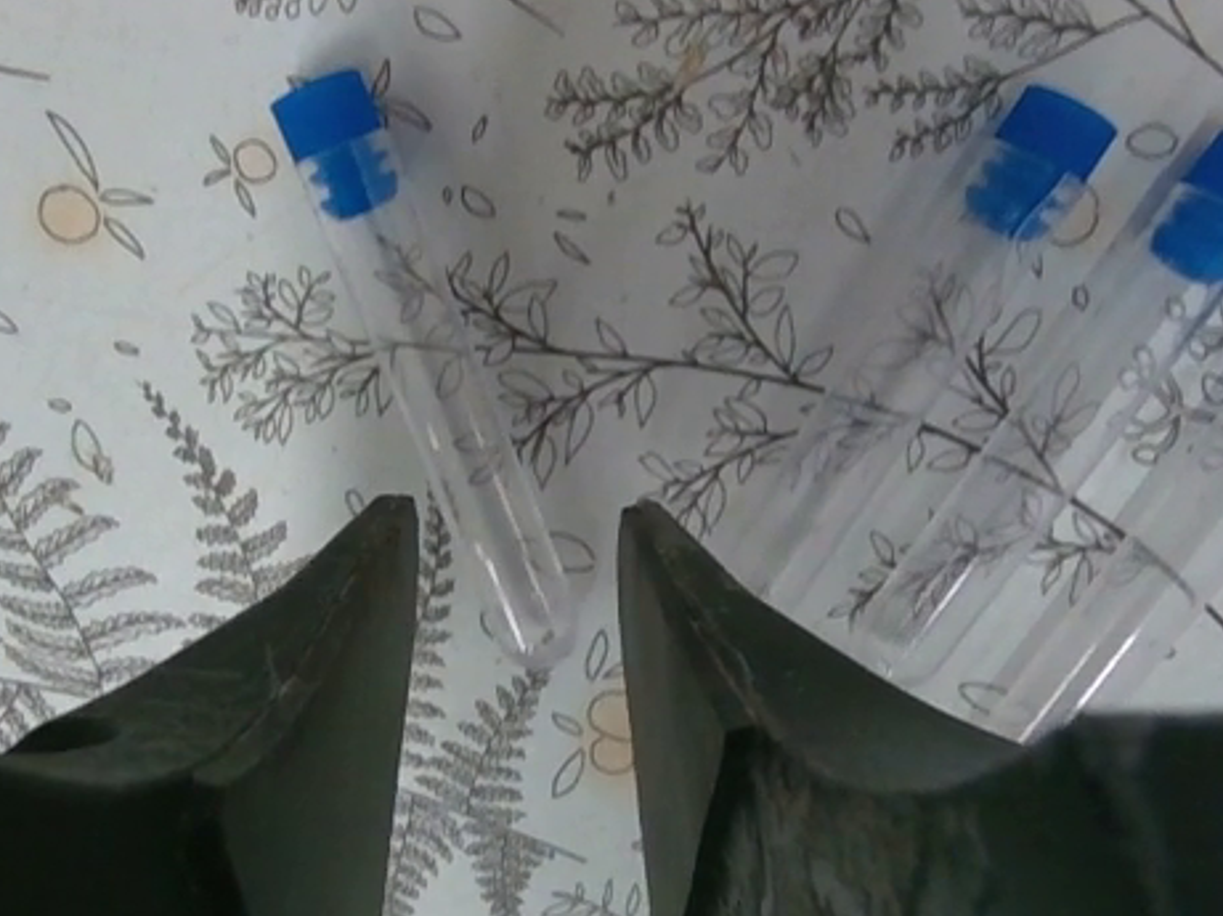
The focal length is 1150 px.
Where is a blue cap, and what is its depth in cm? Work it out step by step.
Pixel: (327, 115)
Opposite edges: (310, 81), (373, 207)
Size in the image = √((373 − 310)² + (207 − 81)²) = 141 px
Actual size ≈ 1.7 cm
Distance = focal length × actual size ÷ size in the image = 1150 × 1.7 ÷ 141 = 13.9 cm
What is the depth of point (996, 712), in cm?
16.5
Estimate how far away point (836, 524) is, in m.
0.16
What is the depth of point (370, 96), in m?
0.15
